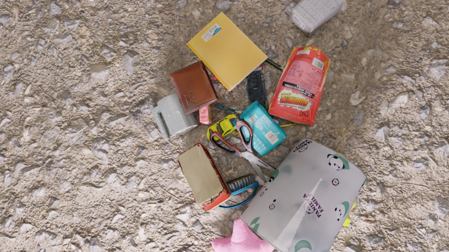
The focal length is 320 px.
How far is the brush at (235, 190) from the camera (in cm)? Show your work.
Opposite edges: (218, 206), (255, 192)
Physical size parallel to the image plane ≈ 10.9 cm
Size in pixels = √((255 - 218)² + (206 - 192)²) = 40 px
Depth = focal length · physical size / size in pixels = 320 · 10.9 / 40 = 87.2 cm
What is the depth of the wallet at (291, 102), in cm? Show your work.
Opposite edges: (277, 96), (309, 108)
Physical size parallel to the image plane ≈ 9.5 cm
Size in pixels = √((309 - 277)² + (108 - 96)²) = 34 px
Depth = focal length · physical size / size in pixels = 320 · 9.5 / 34 = 89.4 cm
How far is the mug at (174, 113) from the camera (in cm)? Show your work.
Opposite edges: (164, 96), (183, 133)
Physical size parallel to the image plane ≈ 11.7 cm
Size in pixels = √((183 - 164)² + (133 - 96)²) = 42 px
Depth = focal length · physical size / size in pixels = 320 · 11.7 / 42 = 89.1 cm
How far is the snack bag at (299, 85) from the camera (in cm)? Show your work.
Opposite edges: (311, 46), (291, 121)
Physical size parallel to the image plane ≈ 20.9 cm
Size in pixels = √((311 - 291)² + (121 - 46)²) = 78 px
Depth = focal length · physical size / size in pixels = 320 · 20.9 / 78 = 85.7 cm
